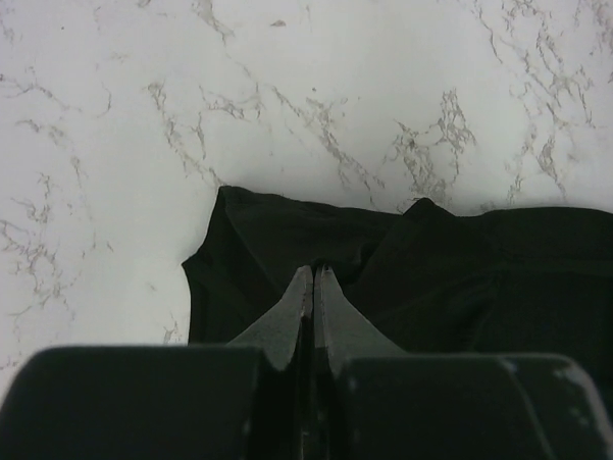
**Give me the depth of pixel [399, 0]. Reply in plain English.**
About 32.2 centimetres.

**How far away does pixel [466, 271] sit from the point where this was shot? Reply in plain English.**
29.4 centimetres.

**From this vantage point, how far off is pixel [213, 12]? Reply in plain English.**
Pixel [213, 12] sits about 32.4 centimetres away.

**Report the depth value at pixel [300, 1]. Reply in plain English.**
It's roughly 32.3 centimetres from the lens.

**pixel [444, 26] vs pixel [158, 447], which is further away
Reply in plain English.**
Pixel [444, 26] is the farther one.

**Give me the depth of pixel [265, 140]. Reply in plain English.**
Maybe 31.8 centimetres.

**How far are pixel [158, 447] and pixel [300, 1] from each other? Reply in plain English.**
approx 35.7 centimetres

